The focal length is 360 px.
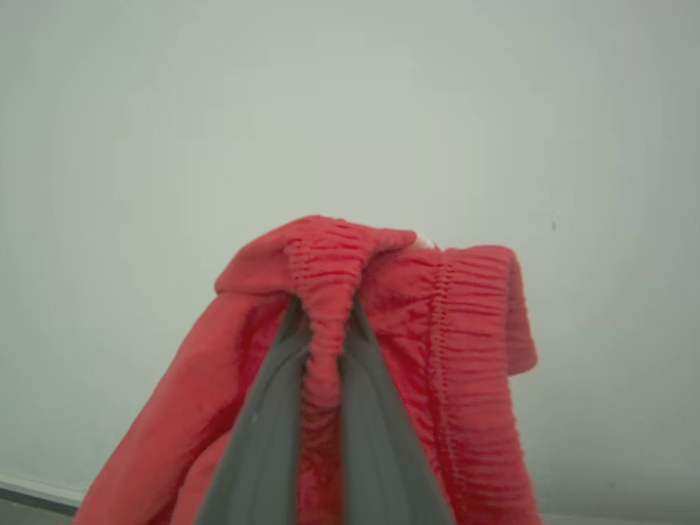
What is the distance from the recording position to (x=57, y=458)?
21.47 inches

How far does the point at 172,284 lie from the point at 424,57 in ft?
1.282

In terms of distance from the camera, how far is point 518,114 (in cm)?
36.5

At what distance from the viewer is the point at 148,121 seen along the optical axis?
39.4cm

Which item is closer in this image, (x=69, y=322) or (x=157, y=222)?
(x=157, y=222)

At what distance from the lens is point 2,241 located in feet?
1.464

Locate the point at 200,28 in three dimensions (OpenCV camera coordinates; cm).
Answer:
(-15.8, -25.1, 36.7)

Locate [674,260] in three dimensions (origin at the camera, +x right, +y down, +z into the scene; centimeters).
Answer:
(33.8, -0.2, 38.4)

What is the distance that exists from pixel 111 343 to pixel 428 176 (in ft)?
1.583

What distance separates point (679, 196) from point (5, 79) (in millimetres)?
773

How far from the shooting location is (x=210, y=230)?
419 mm

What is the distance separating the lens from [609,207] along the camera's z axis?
0.378 m

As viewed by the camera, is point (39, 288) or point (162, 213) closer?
point (162, 213)

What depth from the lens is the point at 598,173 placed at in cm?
37.2

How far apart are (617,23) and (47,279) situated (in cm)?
72.9

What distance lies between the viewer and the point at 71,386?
19.65 inches

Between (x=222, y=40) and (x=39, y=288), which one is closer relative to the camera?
(x=222, y=40)
